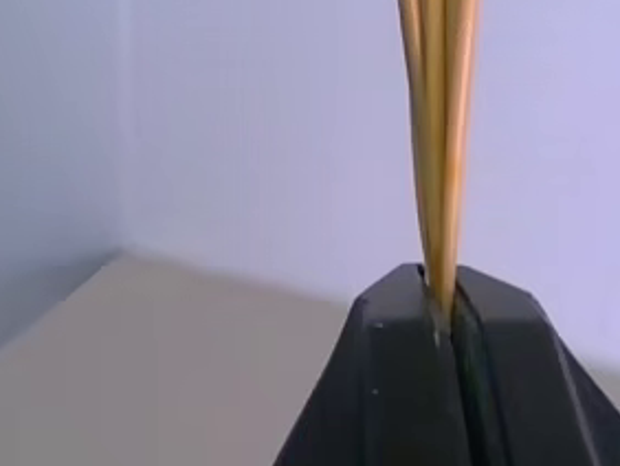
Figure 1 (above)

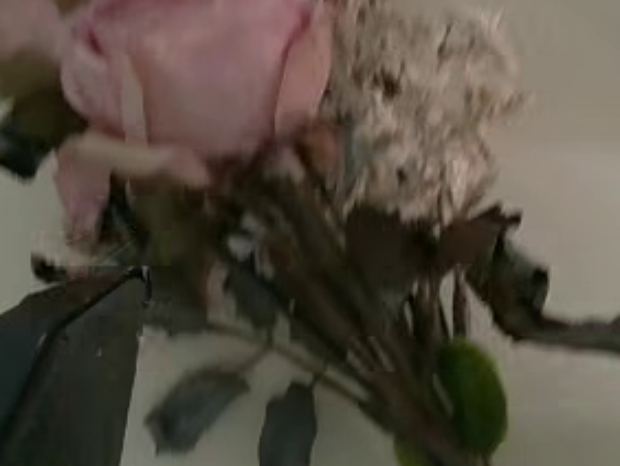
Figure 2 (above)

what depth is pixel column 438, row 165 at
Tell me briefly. 6.9 inches, roughly.
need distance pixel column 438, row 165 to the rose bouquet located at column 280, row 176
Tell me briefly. Around 1.3 inches, point to point.
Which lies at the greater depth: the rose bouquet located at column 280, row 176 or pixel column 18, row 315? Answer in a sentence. The rose bouquet located at column 280, row 176 is further away.
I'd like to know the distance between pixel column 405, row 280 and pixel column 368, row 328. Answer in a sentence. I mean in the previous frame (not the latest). My estimate is 0.5 inches.
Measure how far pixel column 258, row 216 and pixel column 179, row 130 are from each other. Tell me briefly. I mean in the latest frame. About 1.2 inches, straight-line.
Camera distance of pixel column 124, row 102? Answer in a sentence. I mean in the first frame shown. It's roughly 27.7 inches from the lens.
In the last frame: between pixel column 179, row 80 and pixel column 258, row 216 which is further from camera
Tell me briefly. Looks like pixel column 258, row 216.
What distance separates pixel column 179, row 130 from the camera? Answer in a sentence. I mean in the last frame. Its depth is about 6.4 inches.
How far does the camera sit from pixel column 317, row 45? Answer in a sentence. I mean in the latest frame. That's 6.4 inches.
